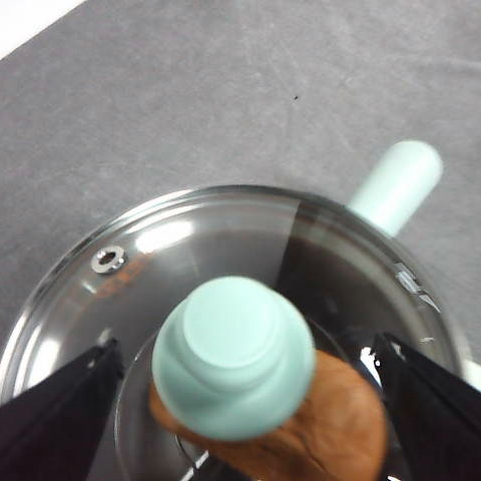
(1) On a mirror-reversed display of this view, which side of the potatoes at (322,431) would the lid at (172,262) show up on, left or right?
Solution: right
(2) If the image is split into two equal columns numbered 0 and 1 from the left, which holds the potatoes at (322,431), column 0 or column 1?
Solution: column 1
